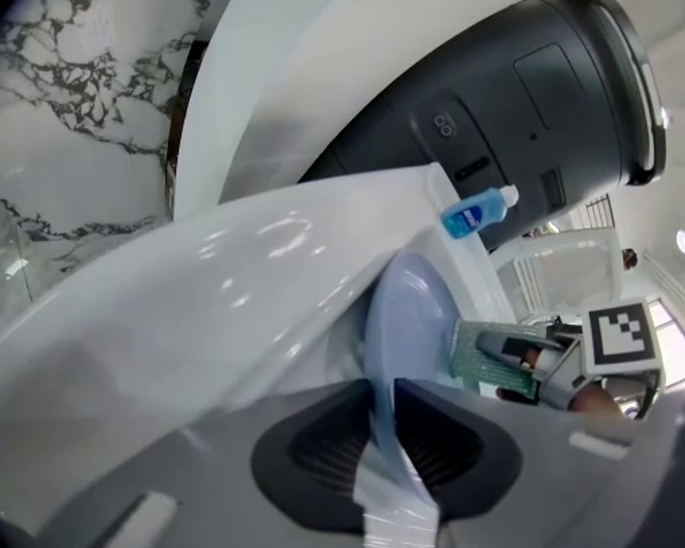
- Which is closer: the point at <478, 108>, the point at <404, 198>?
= point at <404, 198>
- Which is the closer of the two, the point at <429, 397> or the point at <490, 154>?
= point at <429, 397>
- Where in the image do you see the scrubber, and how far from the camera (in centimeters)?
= <485, 361>, 18.1cm
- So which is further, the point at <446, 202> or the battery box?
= Battery box not visible.
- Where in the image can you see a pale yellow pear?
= No pale yellow pear visible.
